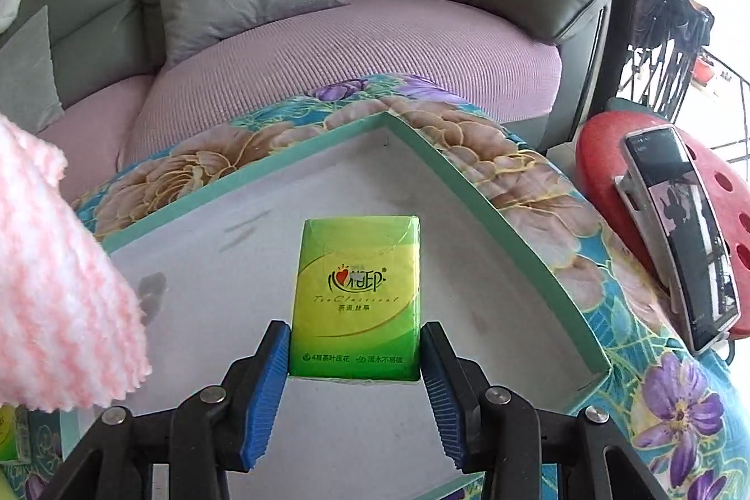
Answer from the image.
What's the minimum gripper opening that fits around the green tissue pack located at (356, 292)? In cm, please. Roughly is fine. Return JSON.
Answer:
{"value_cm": 4}
